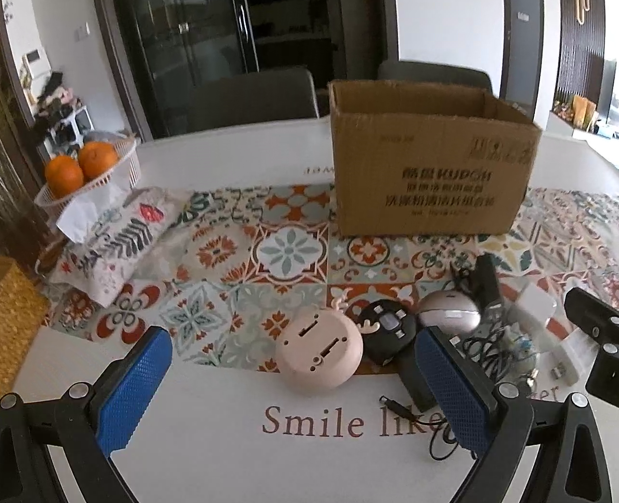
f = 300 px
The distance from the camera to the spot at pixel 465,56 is 109 centimeters.
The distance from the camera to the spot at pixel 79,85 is 120 centimeters.
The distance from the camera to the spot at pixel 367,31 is 123 centimeters.
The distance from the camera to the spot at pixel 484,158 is 25 centimeters.
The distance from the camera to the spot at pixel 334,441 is 19 centimeters.
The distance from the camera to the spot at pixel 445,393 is 8 centimeters.
